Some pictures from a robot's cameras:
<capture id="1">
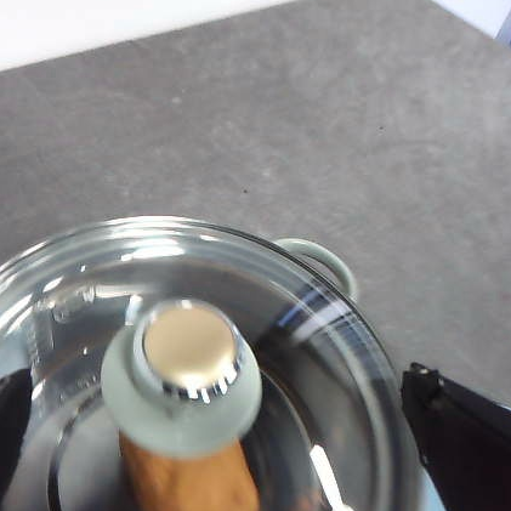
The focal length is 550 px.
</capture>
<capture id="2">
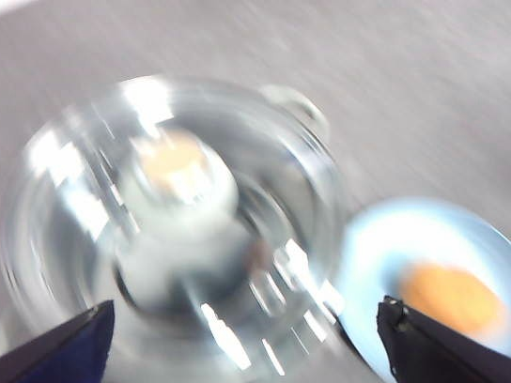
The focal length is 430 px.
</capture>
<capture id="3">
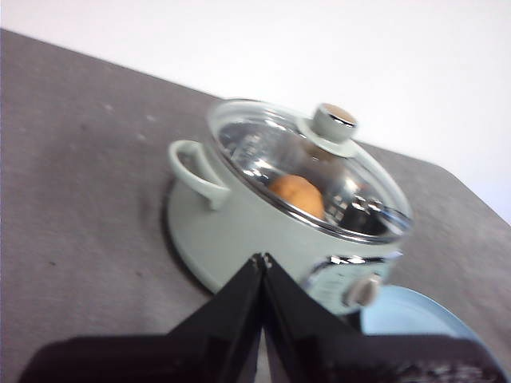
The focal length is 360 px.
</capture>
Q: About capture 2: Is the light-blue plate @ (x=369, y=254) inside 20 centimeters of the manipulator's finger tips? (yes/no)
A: No.
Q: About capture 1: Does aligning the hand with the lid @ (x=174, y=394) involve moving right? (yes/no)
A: No.
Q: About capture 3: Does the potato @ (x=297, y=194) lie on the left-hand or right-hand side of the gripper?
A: I'm going with right.
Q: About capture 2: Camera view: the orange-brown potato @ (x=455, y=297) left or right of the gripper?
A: It's right for the orange-brown potato @ (x=455, y=297).
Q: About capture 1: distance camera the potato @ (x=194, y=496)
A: Its depth is about 27.7 centimeters.
